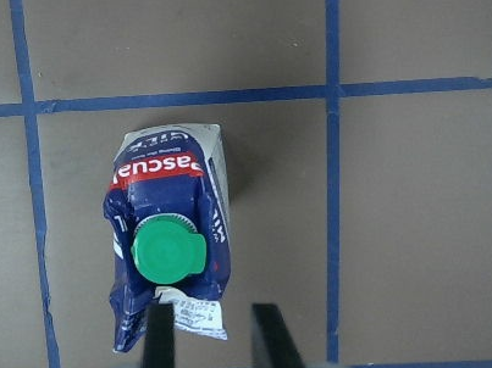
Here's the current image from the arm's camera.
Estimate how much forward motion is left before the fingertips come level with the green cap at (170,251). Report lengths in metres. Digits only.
0.105
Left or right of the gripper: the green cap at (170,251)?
left
